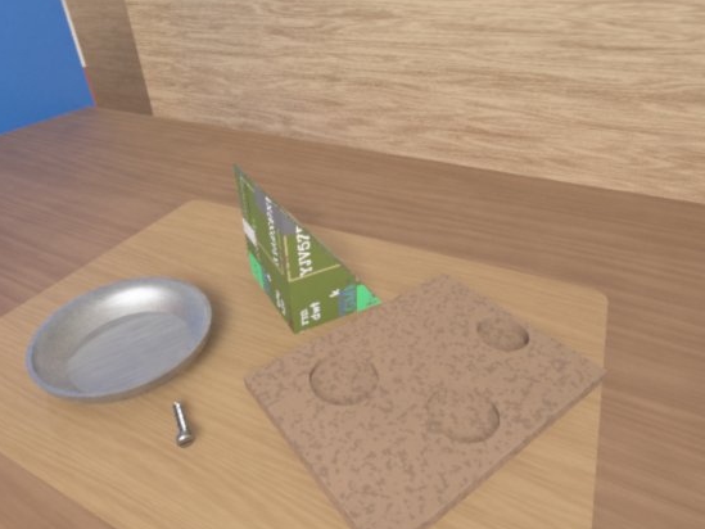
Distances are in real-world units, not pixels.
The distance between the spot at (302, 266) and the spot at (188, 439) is 14 centimetres.
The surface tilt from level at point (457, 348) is 0 degrees.
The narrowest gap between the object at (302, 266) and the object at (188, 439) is 10 centimetres.
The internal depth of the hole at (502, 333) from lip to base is 1 centimetre.
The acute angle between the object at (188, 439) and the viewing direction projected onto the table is 27 degrees.
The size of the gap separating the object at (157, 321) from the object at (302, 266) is 5 centimetres.
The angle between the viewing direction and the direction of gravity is 56 degrees.
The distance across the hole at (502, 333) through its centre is 4 centimetres.
